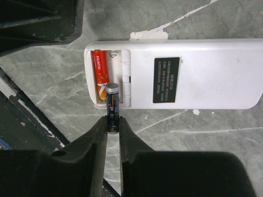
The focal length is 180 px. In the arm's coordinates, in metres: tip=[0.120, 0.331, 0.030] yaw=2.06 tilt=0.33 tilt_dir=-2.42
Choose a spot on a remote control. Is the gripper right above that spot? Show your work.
Remote control: at (205, 73)
Going straight down, the gripper lands at: (115, 106)
Gap right in the image ≈ 0.067 m
Gap up in the image ≈ 0.043 m
Image right, in the arm's axes = (cos(yaw), sin(yaw)) = (cos(2.06), sin(2.06)) = (-0.470, 0.883)
Image up, in the arm's axes = (-sin(yaw), cos(yaw)) = (-0.883, -0.470)
Move = gap right × image right + gap up × image up = 0.067 × (-0.470, 0.883) + 0.043 × (-0.883, -0.470) = (-0.069, 0.039) m
Target = tip + move = (0.120, 0.331) + (-0.069, 0.039) = (0.051, 0.370) m
Distance to move = √((-0.069)² + 0.039²) = 0.079 m
Lined up (within 0.02 m)? 0.079 ≥ 0.02, so no
